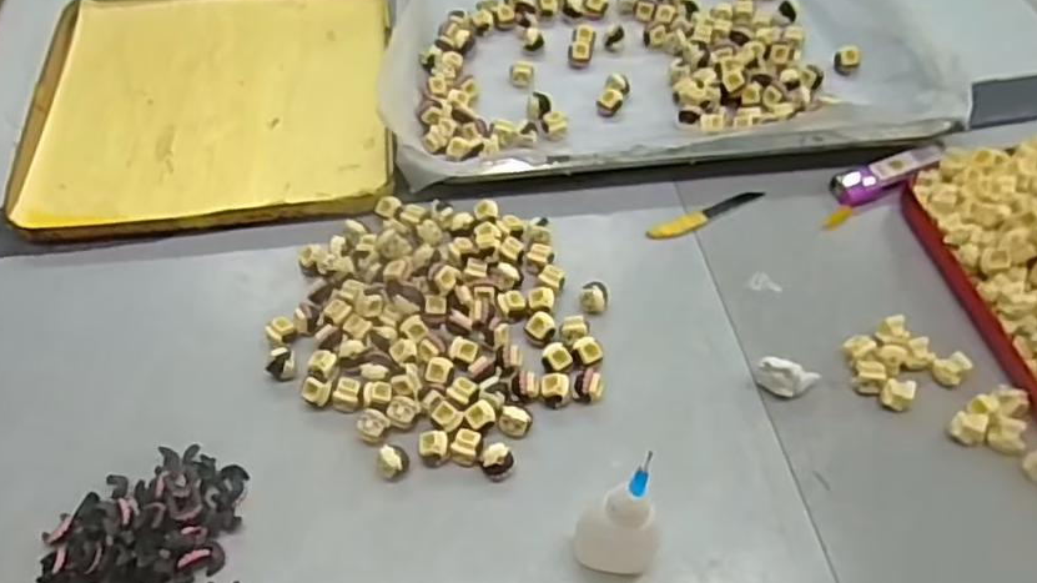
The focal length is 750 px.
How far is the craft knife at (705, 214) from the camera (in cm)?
45.5
